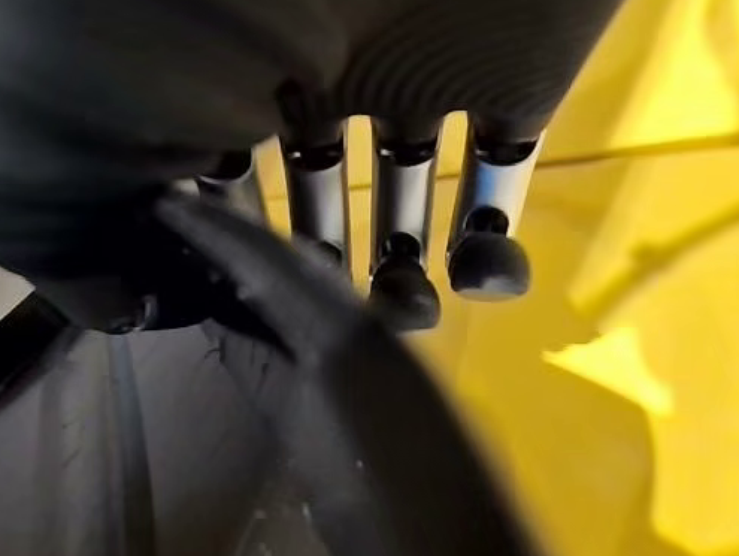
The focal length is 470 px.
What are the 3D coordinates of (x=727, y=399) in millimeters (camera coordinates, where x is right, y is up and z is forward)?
(117, -40, 157)

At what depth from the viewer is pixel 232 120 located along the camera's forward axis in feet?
0.24

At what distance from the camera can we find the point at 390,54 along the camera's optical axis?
0.243ft

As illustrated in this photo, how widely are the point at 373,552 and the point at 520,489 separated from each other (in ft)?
0.44

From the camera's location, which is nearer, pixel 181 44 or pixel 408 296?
pixel 181 44

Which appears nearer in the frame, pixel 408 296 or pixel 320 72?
pixel 320 72

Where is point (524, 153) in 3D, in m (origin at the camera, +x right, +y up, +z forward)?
(0.035, 0.028, 0.113)

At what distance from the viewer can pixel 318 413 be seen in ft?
0.23

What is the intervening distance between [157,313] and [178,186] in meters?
0.03

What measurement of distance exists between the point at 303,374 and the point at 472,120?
6.2cm

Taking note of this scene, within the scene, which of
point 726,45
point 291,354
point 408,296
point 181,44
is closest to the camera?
point 181,44

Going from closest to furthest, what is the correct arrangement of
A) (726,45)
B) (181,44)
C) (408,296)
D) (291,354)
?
(181,44), (291,354), (408,296), (726,45)

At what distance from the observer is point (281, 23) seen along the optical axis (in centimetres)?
6.0

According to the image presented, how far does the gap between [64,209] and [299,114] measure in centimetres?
4.0

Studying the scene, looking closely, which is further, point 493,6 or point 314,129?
point 314,129

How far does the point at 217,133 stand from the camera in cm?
7.4

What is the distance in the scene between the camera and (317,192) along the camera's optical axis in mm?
127

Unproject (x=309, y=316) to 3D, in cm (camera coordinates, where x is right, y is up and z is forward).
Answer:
(-1.0, -0.7, 8.0)

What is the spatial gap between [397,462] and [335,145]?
0.07 meters

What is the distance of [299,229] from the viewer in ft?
0.45

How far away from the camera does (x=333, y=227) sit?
5.38 inches

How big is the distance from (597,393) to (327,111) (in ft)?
0.51

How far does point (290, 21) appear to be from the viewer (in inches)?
2.37
